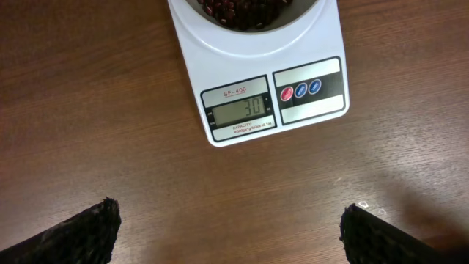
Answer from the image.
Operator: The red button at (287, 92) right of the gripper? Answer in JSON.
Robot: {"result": true}
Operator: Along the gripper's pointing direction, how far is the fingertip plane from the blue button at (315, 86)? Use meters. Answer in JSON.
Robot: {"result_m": 0.165}
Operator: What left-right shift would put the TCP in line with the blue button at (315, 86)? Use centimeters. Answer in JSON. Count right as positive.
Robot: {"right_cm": 8.2}
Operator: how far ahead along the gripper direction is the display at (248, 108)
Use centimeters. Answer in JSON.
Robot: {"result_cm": 15.8}
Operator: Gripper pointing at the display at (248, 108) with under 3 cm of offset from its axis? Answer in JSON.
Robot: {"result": true}
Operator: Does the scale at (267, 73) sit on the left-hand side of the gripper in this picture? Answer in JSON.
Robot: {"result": false}
